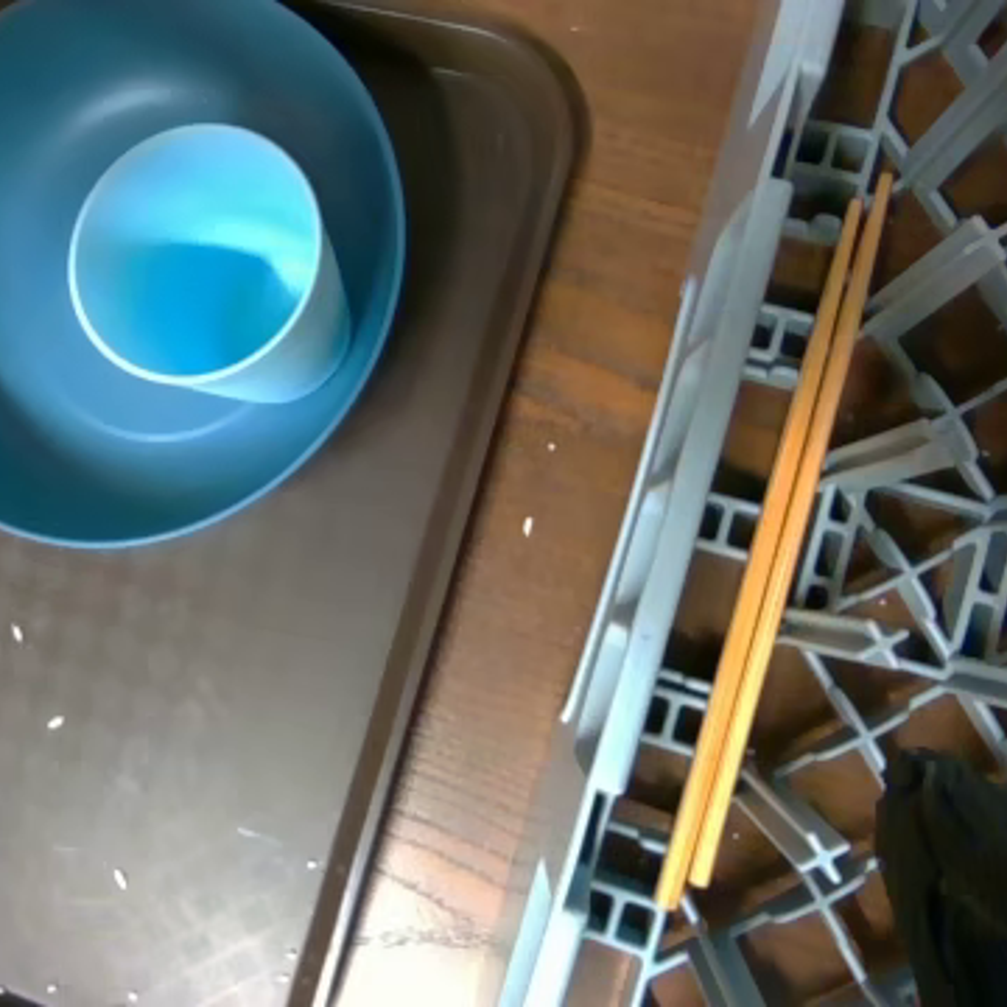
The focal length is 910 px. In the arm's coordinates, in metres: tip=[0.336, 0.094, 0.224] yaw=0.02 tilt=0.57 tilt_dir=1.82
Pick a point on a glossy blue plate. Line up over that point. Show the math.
Glossy blue plate: at (96, 460)
Going straight down, the gripper lands at: (505, 675)
Gap right in the image ≈ -0.153 m
Gap up in the image ≈ 0.079 m
Image right, in the arm's axes = (cos(yaw), sin(yaw)) = (cos(0.02), sin(0.02)) = (1.000, 0.020)
Image up, in the arm's axes = (-sin(yaw), cos(yaw)) = (-0.020, 1.000)
Move = gap right × image right + gap up × image up = -0.153 × (1.000, 0.020) + 0.079 × (-0.020, 1.000) = (-0.155, 0.076) m
Goal = tip + move = (0.336, 0.094) + (-0.155, 0.076) = (0.181, 0.170) m
Length of the move = √((-0.155)² + 0.076²) = 0.173 m
Lined up to begin with (within 0.02 m)? 0.173 ≥ 0.02, so no
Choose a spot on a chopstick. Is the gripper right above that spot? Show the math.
Chopstick: at (737, 723)
Going straight down, the gripper lands at: (505, 675)
Gap right in the image ≈ 0.063 m
Gap up in the image ≈ -0.006 m
Image right, in the arm's axes = (cos(yaw), sin(yaw)) = (cos(0.02), sin(0.02)) = (1.000, 0.020)
Image up, in the arm's axes = (-sin(yaw), cos(yaw)) = (-0.020, 1.000)
Move = gap right × image right + gap up × image up = 0.063 × (1.000, 0.020) + (-0.006) × (-0.020, 1.000) = (0.063, -0.005) m
Goal = tip + move = (0.336, 0.094) + (0.063, -0.005) = (0.399, 0.089) m
Length of the move = √(0.063² + (-0.005)²) = 0.063 m
Lined up (within 0.02 m)? 0.063 ≥ 0.02, so no
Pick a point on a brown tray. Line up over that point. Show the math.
Brown tray: at (166, 686)
Going straight down, the gripper lands at: (505, 675)
Gap right in the image ≈ -0.126 m
Gap up in the image ≈ -0.005 m
Image right, in the arm's axes = (cos(yaw), sin(yaw)) = (cos(0.02), sin(0.02)) = (1.000, 0.020)
Image up, in the arm's axes = (-sin(yaw), cos(yaw)) = (-0.020, 1.000)
Move = gap right × image right + gap up × image up = -0.126 × (1.000, 0.020) + (-0.005) × (-0.020, 1.000) = (-0.126, -0.008) m
Goal = tip + move = (0.336, 0.094) + (-0.126, -0.008) = (0.210, 0.086) m
Length of the move = √((-0.126)² + (-0.008)²) = 0.126 m
Lined up to begin with (within 0.02 m)? 0.126 ≥ 0.02, so no
